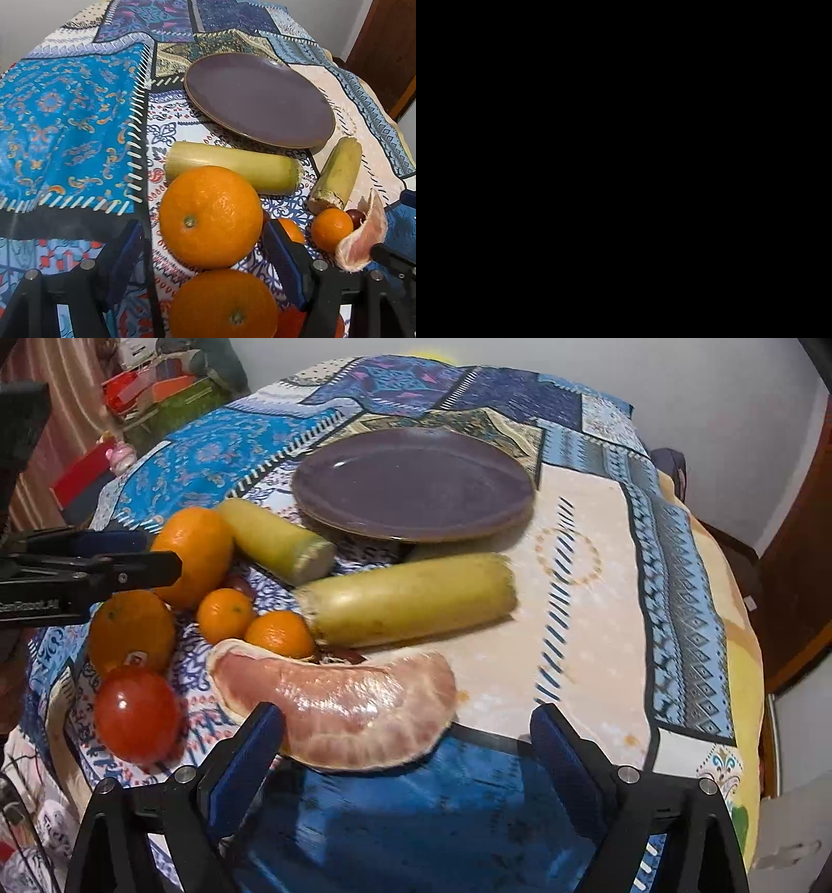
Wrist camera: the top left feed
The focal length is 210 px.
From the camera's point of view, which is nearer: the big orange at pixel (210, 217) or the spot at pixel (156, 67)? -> The big orange at pixel (210, 217).
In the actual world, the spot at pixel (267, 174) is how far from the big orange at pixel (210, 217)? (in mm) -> 72 mm.
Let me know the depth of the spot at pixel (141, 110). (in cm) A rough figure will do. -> 20 cm.
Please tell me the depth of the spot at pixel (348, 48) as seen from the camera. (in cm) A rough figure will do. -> 157 cm.
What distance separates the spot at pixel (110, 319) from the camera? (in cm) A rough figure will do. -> 10 cm.
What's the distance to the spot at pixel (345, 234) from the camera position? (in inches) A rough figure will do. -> 5 in.
